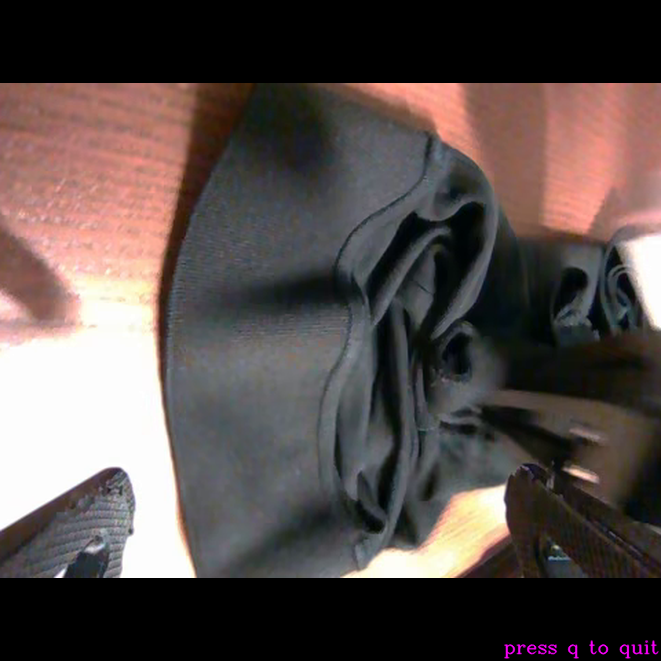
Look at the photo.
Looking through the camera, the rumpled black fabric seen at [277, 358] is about 154 mm away.
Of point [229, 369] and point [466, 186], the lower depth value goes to point [229, 369].
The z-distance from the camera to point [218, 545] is 169 mm.
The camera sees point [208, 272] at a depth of 132 mm.
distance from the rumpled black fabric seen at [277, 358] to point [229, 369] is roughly 17 mm
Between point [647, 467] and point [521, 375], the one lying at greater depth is point [521, 375].
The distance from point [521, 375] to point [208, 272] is 125 mm.
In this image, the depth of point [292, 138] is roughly 134 mm.
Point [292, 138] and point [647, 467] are 148 mm apart.
